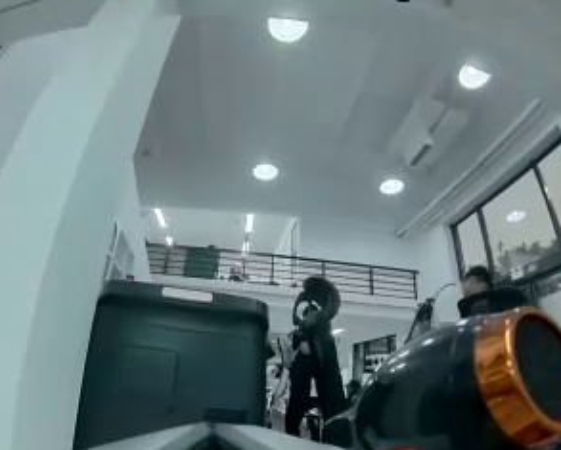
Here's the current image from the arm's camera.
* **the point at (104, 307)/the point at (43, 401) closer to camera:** point at (43, 401)
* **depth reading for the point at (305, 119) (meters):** 5.46
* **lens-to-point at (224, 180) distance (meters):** 6.52
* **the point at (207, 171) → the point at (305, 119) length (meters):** 2.36
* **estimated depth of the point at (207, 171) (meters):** 6.32
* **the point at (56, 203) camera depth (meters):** 0.45
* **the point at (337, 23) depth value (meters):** 1.37
